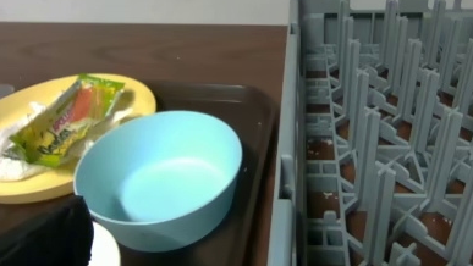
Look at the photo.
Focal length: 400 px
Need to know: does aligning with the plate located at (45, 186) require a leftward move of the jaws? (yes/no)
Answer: yes
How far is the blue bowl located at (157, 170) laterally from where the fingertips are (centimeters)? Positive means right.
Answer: -10.2
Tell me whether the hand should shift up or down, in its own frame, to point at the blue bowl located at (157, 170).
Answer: down
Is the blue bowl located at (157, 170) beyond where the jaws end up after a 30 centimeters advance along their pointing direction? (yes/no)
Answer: no
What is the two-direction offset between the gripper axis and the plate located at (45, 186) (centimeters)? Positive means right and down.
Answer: -19.0, 13.7
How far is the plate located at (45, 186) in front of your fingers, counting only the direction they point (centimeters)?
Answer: 18.4
